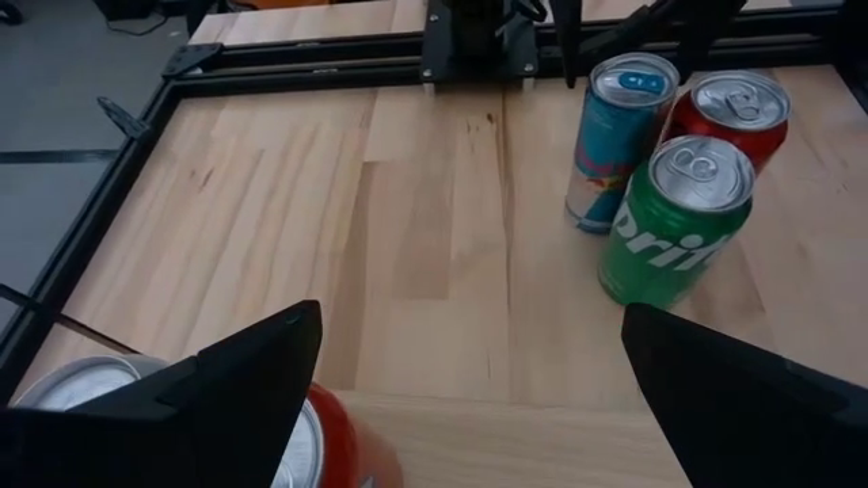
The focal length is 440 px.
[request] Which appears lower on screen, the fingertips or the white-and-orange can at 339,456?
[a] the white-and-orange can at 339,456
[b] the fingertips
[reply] a
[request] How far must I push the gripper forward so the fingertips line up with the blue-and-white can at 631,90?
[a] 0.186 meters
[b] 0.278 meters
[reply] a
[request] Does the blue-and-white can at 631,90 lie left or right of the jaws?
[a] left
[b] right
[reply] b
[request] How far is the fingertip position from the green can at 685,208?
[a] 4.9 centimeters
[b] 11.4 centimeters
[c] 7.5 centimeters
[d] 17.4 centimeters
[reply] d
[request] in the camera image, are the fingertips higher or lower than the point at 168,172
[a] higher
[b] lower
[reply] b
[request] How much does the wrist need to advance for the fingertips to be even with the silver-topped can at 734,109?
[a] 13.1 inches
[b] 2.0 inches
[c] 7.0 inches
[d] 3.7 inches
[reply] c
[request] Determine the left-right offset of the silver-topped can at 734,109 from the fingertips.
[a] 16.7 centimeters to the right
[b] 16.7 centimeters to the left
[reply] a
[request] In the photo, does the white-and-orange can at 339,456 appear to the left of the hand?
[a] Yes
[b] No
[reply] a
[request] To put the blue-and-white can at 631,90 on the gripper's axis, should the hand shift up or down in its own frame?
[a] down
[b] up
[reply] b
